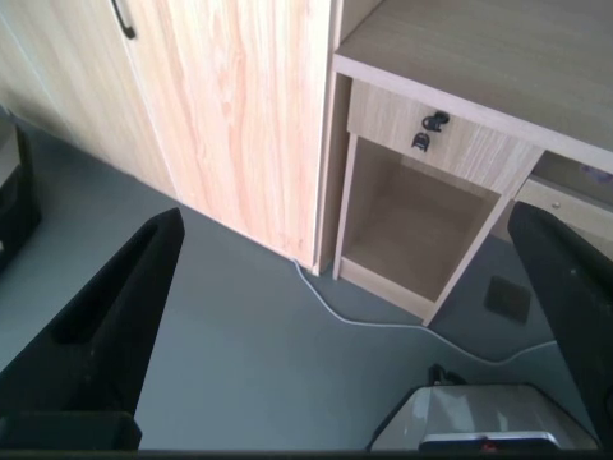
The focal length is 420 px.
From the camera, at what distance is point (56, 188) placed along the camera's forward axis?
134.6cm

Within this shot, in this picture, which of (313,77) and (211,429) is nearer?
(313,77)

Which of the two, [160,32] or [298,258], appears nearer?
[160,32]

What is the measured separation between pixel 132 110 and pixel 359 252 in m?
0.651

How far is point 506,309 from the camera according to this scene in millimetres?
1133

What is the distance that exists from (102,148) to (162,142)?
1.062 feet

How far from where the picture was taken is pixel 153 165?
3.728 ft

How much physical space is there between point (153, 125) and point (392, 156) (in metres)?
0.577

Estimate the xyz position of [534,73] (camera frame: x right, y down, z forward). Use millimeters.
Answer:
(321, -219, 592)

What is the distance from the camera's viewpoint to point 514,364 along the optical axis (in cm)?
104.8

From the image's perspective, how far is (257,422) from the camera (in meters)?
0.962

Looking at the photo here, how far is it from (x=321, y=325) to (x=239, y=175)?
445 mm

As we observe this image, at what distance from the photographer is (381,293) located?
1.112m

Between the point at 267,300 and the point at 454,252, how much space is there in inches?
20.03

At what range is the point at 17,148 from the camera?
1122mm

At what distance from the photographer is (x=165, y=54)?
0.787 metres

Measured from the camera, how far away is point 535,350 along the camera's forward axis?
1067 millimetres

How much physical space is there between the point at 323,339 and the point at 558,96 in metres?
0.753

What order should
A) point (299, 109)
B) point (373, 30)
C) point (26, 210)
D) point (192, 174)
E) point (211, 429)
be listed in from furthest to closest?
1. point (26, 210)
2. point (192, 174)
3. point (211, 429)
4. point (299, 109)
5. point (373, 30)

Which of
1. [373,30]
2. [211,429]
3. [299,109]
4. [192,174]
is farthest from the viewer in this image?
[192,174]

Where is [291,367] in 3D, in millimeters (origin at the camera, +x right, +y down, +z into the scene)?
(-35, 343, 1037)

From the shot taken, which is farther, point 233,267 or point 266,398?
point 233,267

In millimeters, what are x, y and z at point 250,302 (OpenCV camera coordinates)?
(-149, 198, 1136)
